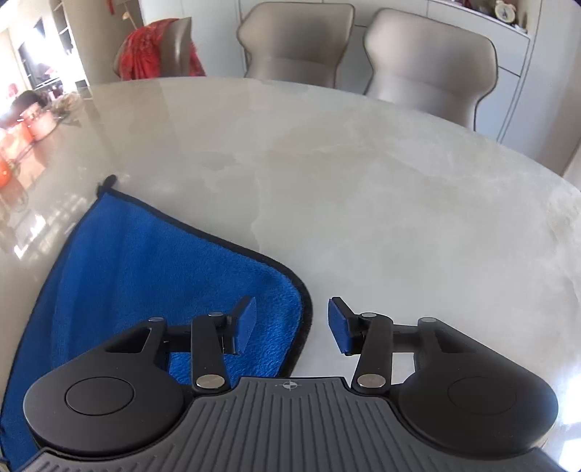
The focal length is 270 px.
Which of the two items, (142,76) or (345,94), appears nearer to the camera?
(345,94)

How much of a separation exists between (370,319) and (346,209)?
0.172 m

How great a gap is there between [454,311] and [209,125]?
38.5cm

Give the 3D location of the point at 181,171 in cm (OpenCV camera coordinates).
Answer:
(-13.3, -8.4, 30.5)

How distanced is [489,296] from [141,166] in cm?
42.8

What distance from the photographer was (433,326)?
3.20 inches

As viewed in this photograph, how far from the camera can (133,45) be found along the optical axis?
2.603 feet

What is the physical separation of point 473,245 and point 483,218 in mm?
46

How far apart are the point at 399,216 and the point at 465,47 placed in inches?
31.67

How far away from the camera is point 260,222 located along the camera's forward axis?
0.251m

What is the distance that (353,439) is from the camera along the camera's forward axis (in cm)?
4.0

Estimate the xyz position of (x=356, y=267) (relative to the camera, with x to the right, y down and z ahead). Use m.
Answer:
(0.054, 0.021, 0.218)

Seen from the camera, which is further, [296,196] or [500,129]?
[500,129]

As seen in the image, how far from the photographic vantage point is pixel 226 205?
0.266 m

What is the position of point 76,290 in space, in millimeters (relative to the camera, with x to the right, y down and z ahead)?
(-202, 47, 195)

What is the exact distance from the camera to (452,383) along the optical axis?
0.170 ft

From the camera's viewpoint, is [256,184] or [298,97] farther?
[298,97]

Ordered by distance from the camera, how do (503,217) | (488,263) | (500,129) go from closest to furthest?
(488,263), (503,217), (500,129)

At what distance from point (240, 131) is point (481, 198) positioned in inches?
12.59

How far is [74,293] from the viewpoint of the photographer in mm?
193

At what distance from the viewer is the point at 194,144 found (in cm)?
33.7

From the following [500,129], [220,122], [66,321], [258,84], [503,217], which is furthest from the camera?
[500,129]

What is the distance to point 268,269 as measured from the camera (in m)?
0.207
